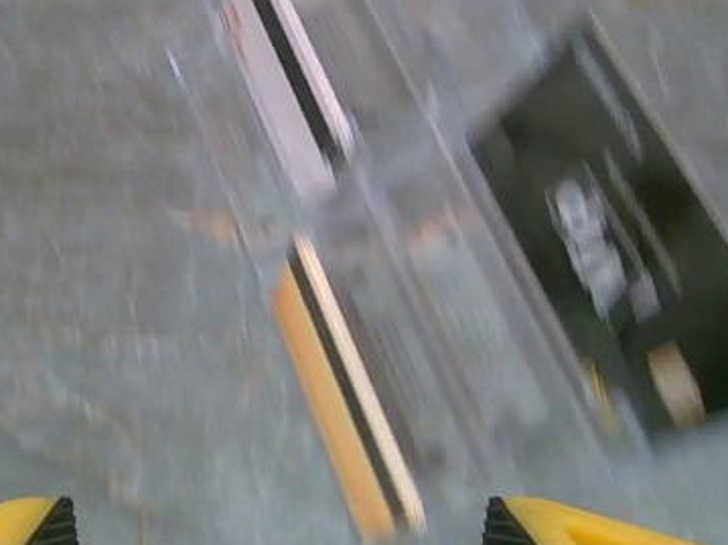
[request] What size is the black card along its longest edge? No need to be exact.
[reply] 3 inches.
